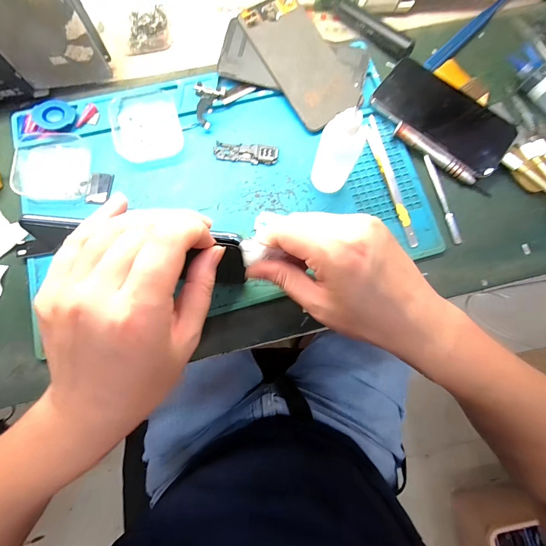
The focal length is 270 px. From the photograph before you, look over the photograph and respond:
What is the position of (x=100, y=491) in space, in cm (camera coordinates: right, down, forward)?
(-62.0, 78.4, 96.3)

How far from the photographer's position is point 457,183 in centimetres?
27.0

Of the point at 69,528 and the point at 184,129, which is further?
the point at 69,528

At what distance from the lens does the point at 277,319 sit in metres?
0.24

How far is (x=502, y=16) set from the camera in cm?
30.7

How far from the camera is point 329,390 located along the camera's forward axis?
0.46m

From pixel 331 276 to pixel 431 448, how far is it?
1077mm

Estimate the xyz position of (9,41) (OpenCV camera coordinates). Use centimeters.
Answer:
(-22.4, -19.7, 22.9)

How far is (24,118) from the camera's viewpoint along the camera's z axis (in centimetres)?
26.8

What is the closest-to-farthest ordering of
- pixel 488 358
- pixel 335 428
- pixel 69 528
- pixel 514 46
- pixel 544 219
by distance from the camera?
1. pixel 488 358
2. pixel 544 219
3. pixel 514 46
4. pixel 335 428
5. pixel 69 528

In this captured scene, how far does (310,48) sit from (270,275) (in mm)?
255

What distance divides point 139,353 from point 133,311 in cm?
2.2

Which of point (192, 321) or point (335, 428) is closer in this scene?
point (192, 321)

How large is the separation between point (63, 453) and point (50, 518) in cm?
115.6

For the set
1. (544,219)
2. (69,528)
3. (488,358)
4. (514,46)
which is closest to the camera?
(488,358)

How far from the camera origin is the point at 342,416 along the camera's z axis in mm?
433

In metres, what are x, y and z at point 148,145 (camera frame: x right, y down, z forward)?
(-0.124, -0.127, 0.267)

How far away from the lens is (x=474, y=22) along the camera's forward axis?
30.3 centimetres

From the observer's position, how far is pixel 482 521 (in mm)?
764

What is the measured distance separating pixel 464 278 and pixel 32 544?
1.35 meters

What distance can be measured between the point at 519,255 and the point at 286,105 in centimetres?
27.2

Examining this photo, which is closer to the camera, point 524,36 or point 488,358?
point 488,358

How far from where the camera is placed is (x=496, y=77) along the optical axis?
0.968 feet
